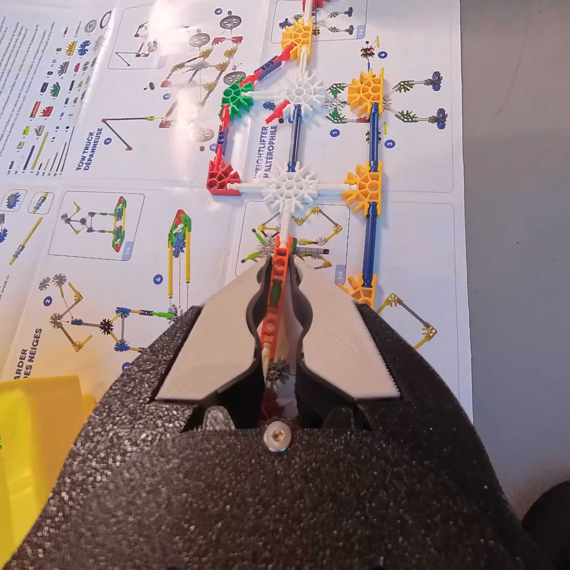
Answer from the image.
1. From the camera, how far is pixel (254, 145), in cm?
17.5 cm
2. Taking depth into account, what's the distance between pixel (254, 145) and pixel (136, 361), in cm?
16.4 cm
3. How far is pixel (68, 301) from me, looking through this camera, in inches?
6.5 in
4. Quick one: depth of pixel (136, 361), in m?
0.073 m
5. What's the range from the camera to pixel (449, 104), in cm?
16.3 cm
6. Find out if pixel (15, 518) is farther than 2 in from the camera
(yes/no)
yes
